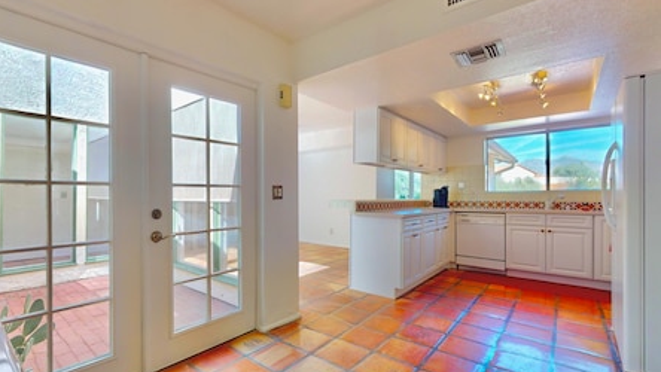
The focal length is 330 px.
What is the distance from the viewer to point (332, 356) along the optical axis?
2.06m

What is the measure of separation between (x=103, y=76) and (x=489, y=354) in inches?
111

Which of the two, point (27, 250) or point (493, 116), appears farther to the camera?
point (493, 116)

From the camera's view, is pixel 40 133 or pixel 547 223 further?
pixel 547 223

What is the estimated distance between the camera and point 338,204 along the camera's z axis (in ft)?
20.8

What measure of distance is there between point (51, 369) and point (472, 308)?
10.1ft

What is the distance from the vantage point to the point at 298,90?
2.83m

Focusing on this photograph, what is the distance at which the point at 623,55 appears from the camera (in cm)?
244

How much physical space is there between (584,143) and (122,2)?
507 centimetres

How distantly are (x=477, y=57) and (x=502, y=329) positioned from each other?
2.00m

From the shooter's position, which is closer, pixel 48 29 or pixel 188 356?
pixel 48 29

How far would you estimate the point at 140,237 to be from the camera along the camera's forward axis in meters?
1.70

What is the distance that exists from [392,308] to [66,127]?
275cm

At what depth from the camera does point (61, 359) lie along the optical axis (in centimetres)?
139

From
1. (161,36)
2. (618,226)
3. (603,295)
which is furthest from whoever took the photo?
(603,295)

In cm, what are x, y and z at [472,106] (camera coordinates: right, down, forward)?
(175, -100, 443)

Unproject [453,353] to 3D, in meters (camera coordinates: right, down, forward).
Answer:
(0.77, 1.09, 2.19)

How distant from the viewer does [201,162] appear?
6.70ft

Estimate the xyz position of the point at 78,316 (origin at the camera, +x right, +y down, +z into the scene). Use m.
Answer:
(-1.25, 0.64, 1.45)

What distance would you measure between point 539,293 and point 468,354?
191cm

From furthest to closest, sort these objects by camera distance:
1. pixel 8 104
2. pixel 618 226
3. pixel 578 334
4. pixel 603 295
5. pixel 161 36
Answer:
pixel 603 295 → pixel 578 334 → pixel 618 226 → pixel 161 36 → pixel 8 104

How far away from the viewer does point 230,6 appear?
211 centimetres

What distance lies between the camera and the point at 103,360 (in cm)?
151
